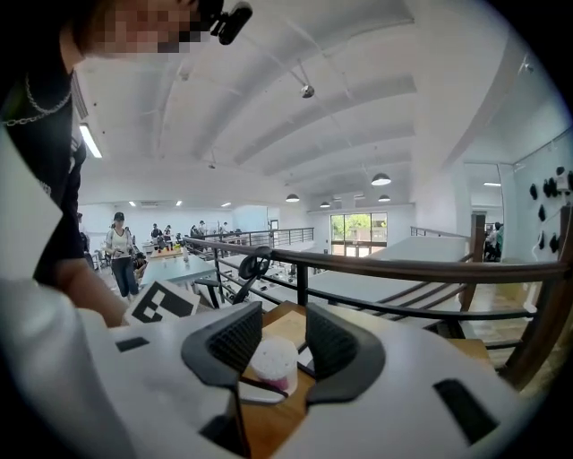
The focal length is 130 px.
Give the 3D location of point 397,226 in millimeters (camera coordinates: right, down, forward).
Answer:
(5297, -404, 5328)

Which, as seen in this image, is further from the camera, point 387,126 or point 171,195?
point 171,195

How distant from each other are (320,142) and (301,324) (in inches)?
176.93

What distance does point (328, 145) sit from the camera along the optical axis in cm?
368.9

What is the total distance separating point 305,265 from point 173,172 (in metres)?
5.47

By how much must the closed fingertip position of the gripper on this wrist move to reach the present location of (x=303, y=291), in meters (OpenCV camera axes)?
(0.119, 0.296, 0.686)

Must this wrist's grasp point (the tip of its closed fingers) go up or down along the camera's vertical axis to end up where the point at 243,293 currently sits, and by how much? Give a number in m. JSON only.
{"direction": "down", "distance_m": 0.219}

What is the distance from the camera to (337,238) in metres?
6.29

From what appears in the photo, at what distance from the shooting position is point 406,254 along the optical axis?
1461 mm

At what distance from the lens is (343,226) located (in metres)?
6.17

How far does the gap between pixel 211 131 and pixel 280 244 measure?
15.533 feet

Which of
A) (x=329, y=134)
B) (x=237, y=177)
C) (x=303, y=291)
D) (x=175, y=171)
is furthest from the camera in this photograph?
(x=237, y=177)

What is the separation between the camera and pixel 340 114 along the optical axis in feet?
7.76

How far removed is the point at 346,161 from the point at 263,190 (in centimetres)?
349.2

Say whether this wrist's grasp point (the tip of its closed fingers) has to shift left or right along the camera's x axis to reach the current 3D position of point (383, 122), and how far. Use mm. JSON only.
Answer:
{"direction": "right", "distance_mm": 2439}

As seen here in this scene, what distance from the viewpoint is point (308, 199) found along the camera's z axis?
634.3cm

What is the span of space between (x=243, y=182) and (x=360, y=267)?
5.58 metres

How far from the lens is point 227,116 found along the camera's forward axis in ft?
7.41

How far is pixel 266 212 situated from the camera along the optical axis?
5.80 m

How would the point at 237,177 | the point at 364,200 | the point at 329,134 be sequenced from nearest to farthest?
the point at 329,134, the point at 237,177, the point at 364,200

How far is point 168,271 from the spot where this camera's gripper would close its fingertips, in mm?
1814

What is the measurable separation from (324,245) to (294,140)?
4.59 metres

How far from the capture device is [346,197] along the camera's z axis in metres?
5.86

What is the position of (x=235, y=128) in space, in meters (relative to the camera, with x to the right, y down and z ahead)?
(-1.262, -2.695, 2.812)

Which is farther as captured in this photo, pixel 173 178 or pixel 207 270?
pixel 173 178

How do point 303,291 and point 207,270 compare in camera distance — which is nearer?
point 303,291

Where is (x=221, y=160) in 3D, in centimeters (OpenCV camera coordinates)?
(-229.1, -267.8, 422.9)
